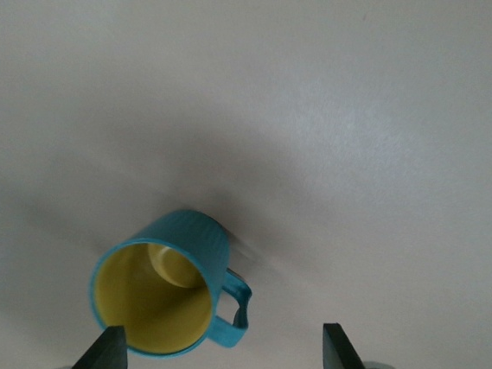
[request] How far is the cup at [159, 283] displaced sideways from the gripper fingers?
[1] left: 6.6 centimetres
[2] right: 6.6 centimetres
[reply] 1
[request] Give the depth of the cup at [159, 283] relative to the camera.
[1] 18.8 centimetres
[2] 74.4 centimetres
[3] 29.8 centimetres
[4] 47.1 centimetres
[reply] 3
